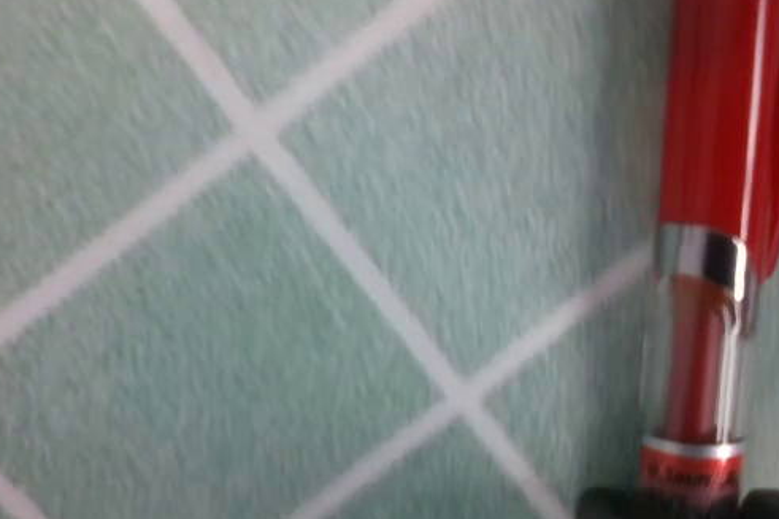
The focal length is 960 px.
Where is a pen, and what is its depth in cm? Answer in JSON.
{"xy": [740, 30], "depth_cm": 9.7}
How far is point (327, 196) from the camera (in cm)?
10.3
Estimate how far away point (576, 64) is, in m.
0.102
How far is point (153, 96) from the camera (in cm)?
9.9
